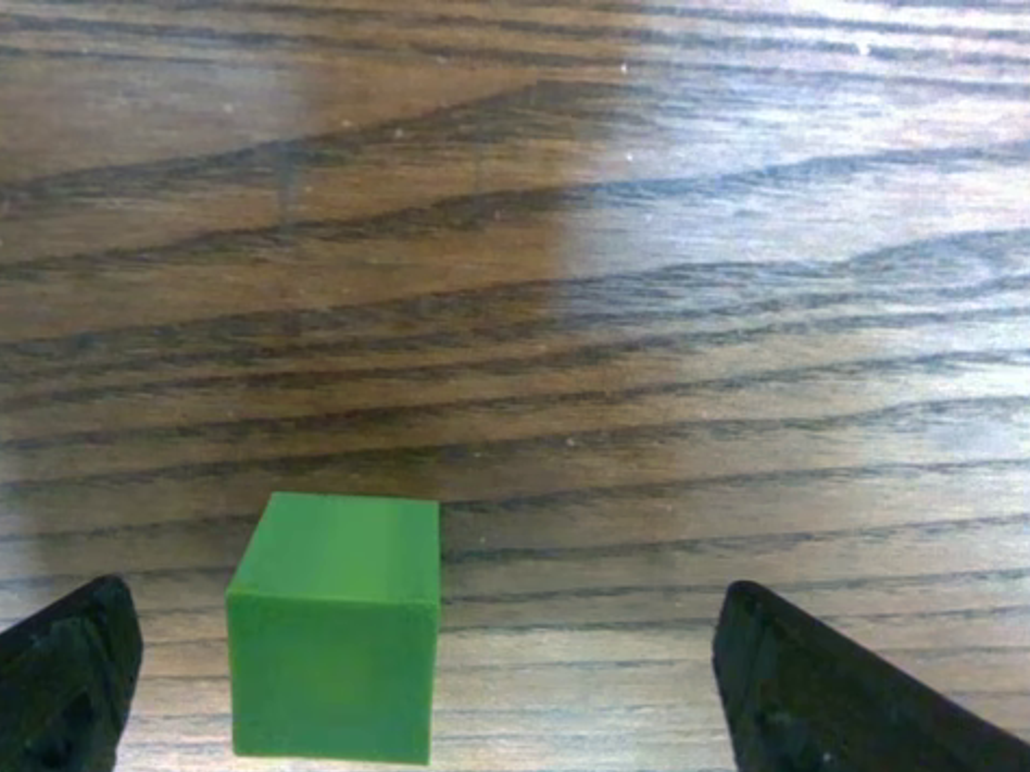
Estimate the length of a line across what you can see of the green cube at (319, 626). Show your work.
True size ≈ 2.5 cm
Edges: (227, 621), (437, 633)
Size in pixels = √((437 - 227)² + (633 - 621)²) = 210 px
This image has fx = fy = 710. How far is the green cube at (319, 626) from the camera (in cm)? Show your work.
Distance = focal length · true size / size in pixels = 710 · 2.5 / 210 = 8.5 cm
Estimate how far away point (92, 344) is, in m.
0.101
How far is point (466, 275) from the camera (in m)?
0.097
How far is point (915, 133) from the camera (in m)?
0.091
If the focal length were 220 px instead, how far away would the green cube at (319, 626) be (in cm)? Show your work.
Distance = focal length · true size / size in pixels = 220 · 2.5 / 210 = 2.6 cm
